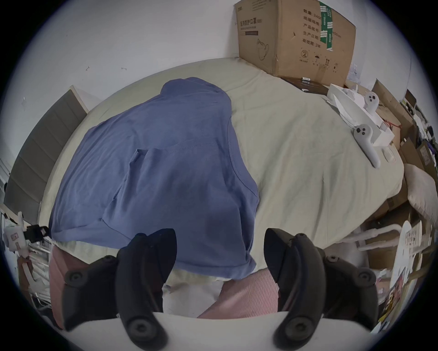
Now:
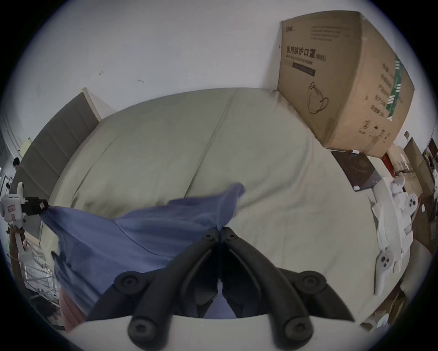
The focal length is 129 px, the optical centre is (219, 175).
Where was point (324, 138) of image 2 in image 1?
[273, 71]
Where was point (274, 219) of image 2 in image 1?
[232, 98]
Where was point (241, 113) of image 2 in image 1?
[206, 69]
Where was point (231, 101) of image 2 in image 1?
[199, 66]
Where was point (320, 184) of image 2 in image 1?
[268, 87]
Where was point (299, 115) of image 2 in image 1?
[254, 65]
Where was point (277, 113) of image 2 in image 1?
[235, 66]
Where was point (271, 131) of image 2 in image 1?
[229, 72]
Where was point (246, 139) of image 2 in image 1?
[210, 77]
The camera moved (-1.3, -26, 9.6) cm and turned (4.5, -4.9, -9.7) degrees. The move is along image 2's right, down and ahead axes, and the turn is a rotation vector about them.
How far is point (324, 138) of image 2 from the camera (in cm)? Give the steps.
Same point in image 1: (273, 71)
Lens distortion: too large to triangulate
Depth by eye ≈ 33.5 cm
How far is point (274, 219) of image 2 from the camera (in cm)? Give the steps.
Same point in image 1: (232, 98)
Lens distortion: too large to triangulate
Depth by eye ≈ 22.9 cm
